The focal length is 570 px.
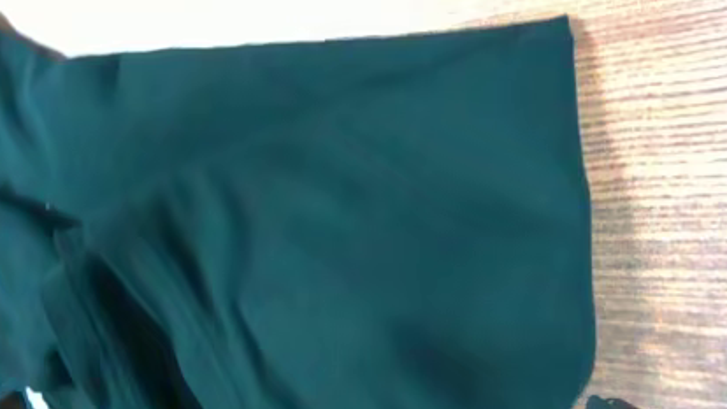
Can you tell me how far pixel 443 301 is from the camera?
0.655 ft

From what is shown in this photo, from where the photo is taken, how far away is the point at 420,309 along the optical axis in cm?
20.1

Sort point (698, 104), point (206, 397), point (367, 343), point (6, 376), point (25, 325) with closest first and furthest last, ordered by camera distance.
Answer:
point (698, 104) → point (367, 343) → point (206, 397) → point (25, 325) → point (6, 376)

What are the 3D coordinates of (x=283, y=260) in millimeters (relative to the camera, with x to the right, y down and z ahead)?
(-31, 22, 216)

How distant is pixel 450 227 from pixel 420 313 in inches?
1.25

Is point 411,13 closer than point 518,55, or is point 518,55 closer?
point 518,55

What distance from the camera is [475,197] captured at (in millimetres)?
196

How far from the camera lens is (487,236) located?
0.196m

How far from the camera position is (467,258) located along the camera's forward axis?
0.651 feet

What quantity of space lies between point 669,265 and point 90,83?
246 millimetres

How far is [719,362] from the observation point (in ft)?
0.589

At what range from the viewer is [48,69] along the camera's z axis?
0.271m

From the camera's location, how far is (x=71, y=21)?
0.277m

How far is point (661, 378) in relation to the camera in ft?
0.609

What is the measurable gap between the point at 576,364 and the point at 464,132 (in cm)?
8.3

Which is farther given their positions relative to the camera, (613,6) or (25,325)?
(25,325)

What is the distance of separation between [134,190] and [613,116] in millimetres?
190

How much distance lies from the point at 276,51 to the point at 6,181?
0.550ft

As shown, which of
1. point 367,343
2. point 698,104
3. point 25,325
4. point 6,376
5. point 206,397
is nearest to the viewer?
point 698,104

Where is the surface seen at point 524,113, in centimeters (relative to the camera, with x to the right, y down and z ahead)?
(5.2, -2.9, 19.0)

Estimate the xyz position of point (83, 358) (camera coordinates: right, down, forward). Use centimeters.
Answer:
(-11.6, 6.4, 22.7)

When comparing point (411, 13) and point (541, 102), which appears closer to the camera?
point (541, 102)
